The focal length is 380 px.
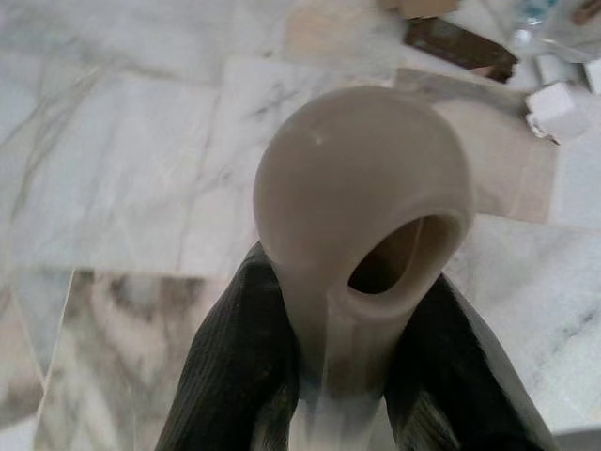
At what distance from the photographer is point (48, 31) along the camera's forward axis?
32.06 inches

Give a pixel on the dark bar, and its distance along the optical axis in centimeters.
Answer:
(461, 47), 74.1 centimeters

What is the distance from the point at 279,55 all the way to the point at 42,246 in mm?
583

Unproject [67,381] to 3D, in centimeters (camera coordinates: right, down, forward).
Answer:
(-42.1, 27.7, 67.6)

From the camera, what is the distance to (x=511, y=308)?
689mm

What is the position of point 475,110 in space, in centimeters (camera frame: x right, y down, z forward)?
(33.2, -22.2, 73.9)

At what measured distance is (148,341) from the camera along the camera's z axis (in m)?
0.682

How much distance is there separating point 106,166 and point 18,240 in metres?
0.207

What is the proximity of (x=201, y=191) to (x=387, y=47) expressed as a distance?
1.569 feet

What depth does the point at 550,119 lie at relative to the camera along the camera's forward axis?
0.716 m

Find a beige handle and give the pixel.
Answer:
[362, 216]

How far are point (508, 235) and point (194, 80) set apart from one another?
0.676m

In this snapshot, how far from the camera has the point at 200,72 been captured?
0.775 meters

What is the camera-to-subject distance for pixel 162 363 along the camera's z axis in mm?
679

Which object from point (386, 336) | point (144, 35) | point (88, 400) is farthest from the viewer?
point (144, 35)

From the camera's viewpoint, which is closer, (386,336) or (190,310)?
(386,336)

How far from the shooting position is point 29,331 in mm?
684

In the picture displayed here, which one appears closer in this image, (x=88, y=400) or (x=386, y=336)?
(x=386, y=336)

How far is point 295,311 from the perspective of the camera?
0.064 meters
